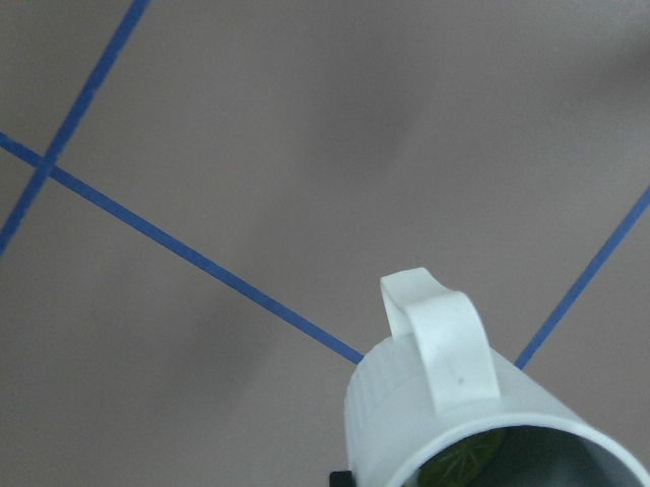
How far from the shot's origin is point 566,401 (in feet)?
1.336

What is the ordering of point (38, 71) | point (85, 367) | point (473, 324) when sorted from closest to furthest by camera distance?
1. point (473, 324)
2. point (38, 71)
3. point (85, 367)

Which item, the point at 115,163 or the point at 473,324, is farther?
the point at 115,163

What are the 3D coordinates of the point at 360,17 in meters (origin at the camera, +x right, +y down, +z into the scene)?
(0.025, -0.166, 0.343)

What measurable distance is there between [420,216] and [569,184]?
0.120 meters

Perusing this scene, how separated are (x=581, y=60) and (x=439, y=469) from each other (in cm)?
32.3

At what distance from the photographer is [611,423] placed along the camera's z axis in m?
0.413

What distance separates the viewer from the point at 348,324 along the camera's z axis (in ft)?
1.266

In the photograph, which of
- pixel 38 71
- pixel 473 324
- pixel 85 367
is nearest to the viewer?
pixel 473 324

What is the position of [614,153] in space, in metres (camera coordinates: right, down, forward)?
(0.226, -0.073, 0.369)

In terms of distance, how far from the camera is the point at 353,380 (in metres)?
0.181

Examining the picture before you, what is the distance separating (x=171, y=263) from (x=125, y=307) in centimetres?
5.2

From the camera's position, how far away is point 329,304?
0.382 m

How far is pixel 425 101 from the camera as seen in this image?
35.5 centimetres

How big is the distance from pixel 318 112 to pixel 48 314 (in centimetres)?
26.5

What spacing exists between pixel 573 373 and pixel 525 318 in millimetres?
68

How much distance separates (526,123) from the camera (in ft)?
1.187

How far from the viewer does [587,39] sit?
35.2cm

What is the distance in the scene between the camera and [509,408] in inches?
5.19

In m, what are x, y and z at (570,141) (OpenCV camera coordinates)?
(0.190, -0.081, 0.365)

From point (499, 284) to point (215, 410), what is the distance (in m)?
0.256

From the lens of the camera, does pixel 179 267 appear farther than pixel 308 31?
Yes

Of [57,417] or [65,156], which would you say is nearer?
[65,156]
